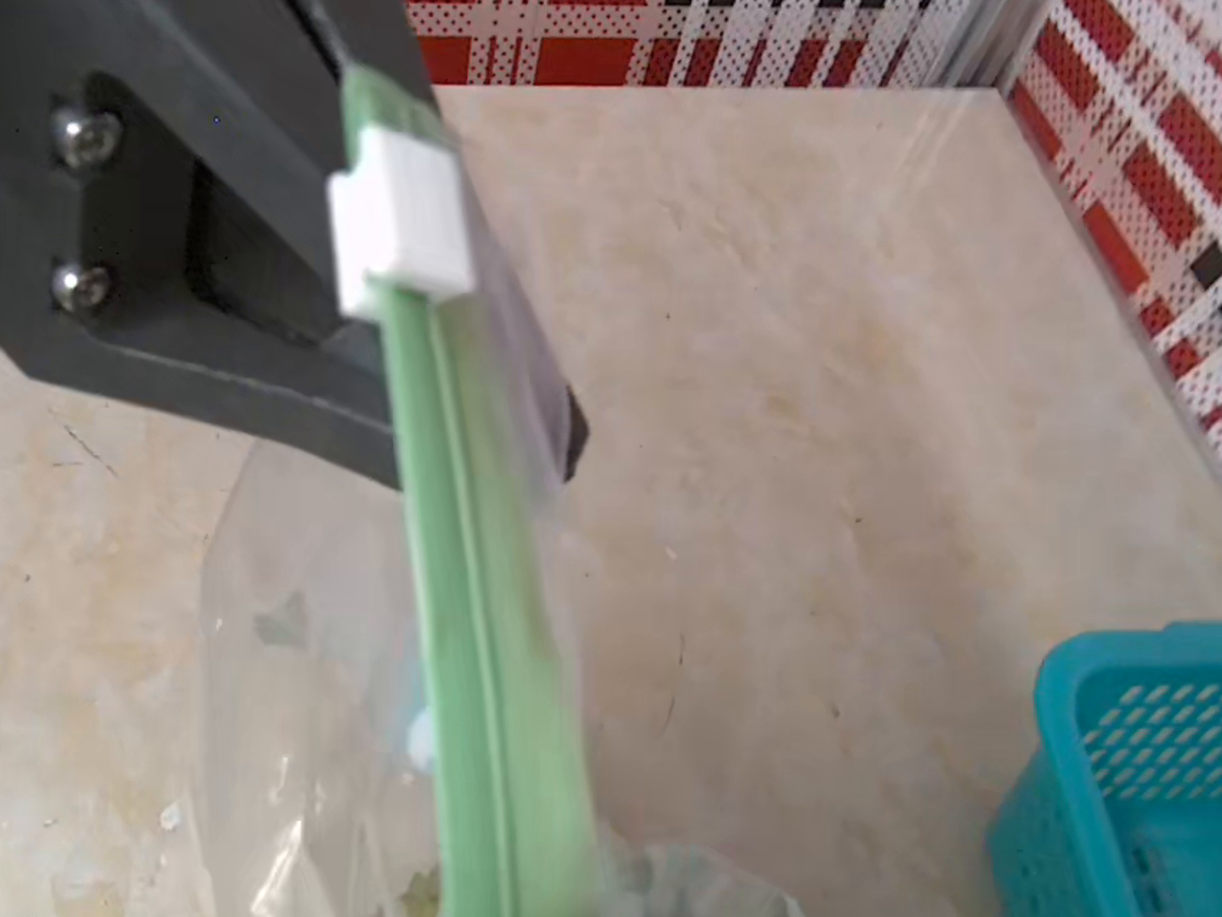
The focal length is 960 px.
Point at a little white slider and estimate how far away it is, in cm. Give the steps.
Location: (398, 217)
Endpoints: (379, 125), (409, 289)
Span in pixels = sqrt((409 - 379)^2 + (289 - 125)^2) = 167 px
Real span: about 1.6 cm
Distance from the camera = focal length * real span / span in pixels = 960 * 1.6 / 167 = 9.2 cm
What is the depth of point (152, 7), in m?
0.098
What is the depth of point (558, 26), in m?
0.648
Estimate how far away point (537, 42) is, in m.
0.657
